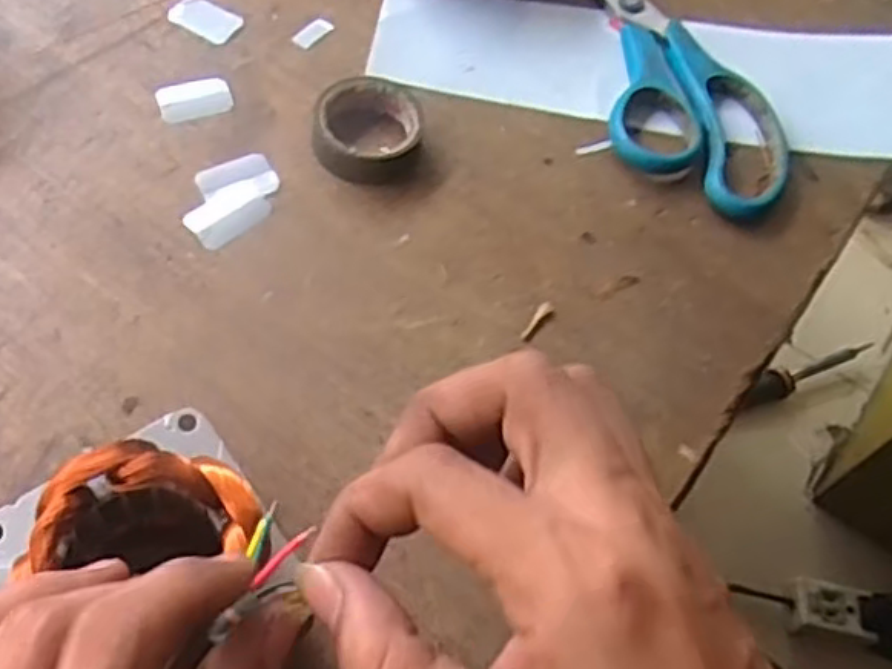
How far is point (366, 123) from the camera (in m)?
0.40
